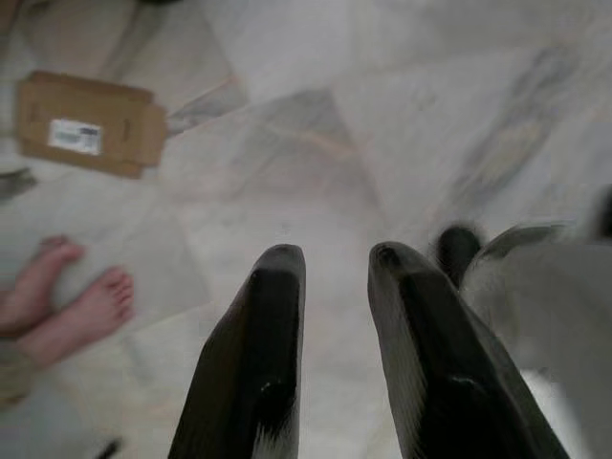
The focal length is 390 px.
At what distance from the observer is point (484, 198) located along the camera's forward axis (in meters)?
0.579

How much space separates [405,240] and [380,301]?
1.747 ft

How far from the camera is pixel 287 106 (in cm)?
62.2

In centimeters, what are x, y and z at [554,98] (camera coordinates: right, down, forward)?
(36.5, -18.9, 55.3)

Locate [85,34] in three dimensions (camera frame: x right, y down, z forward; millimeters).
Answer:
(-442, -392, 777)

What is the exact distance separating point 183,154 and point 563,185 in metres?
0.603

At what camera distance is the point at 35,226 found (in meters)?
0.763

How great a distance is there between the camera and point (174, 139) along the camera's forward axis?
0.667 m

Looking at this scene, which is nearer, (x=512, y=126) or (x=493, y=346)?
(x=493, y=346)

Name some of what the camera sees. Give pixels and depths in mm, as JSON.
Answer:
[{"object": "box", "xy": [86, 125], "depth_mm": 715}]

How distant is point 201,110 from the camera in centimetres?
65.4

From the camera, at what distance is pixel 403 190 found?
0.599 meters

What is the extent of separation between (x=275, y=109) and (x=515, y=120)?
0.367 metres

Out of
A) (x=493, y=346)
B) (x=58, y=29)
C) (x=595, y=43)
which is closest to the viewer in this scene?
(x=493, y=346)

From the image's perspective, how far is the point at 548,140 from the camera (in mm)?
558

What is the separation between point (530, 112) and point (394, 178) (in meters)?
0.218

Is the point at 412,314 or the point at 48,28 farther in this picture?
the point at 48,28

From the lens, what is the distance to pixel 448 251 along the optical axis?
0.578 metres
